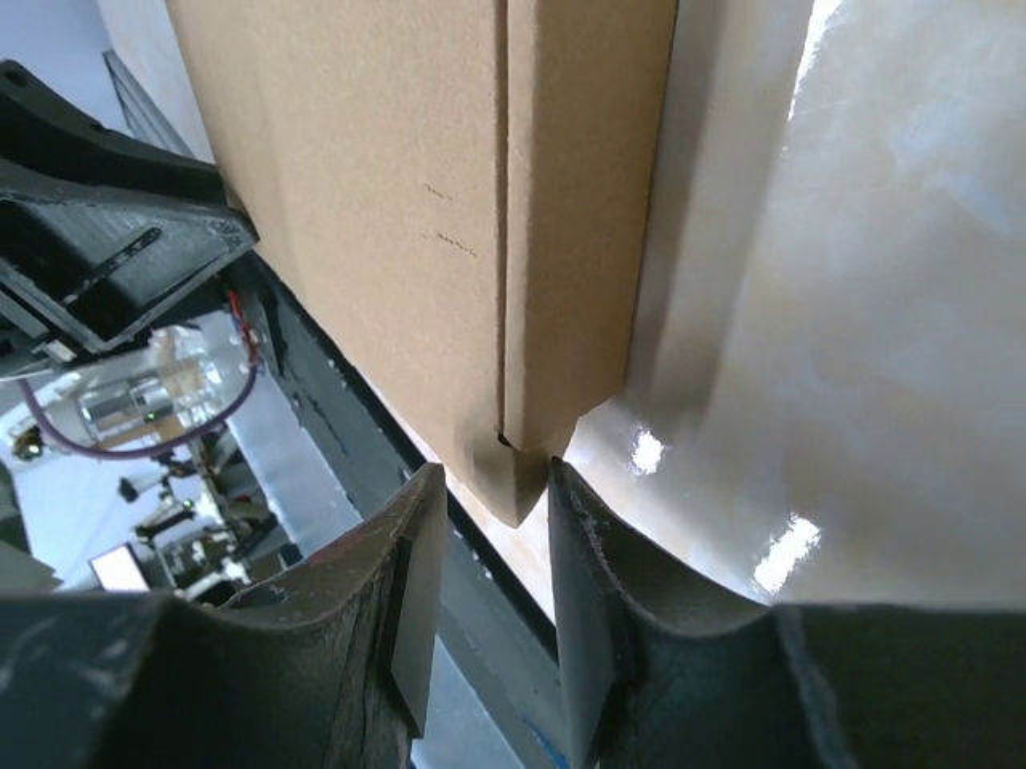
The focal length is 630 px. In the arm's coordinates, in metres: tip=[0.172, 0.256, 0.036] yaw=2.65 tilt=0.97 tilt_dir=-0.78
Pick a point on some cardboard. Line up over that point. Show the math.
Cardboard: pixel (436, 161)
Where the gripper would land: (497, 474)
Error right in the image ≈ -0.009 m
Error up in the image ≈ 0.072 m
Image right, in the arm's axes = (cos(yaw), sin(yaw)) = (cos(2.65), sin(2.65)) = (-0.882, 0.472)
Image up, in the arm's axes = (-sin(yaw), cos(yaw)) = (-0.472, -0.882)
Move = error right × image right + error up × image up = -0.009 × (-0.882, 0.472) + 0.072 × (-0.472, -0.882) = (-0.026, -0.068) m
Goal = tip + move = (0.172, 0.256) + (-0.026, -0.068) = (0.146, 0.188) m
Distance to move = √((-0.026)² + (-0.068)²) = 0.073 m
Lined up before the move (within 0.02 m)? 0.073 ≥ 0.02, so no
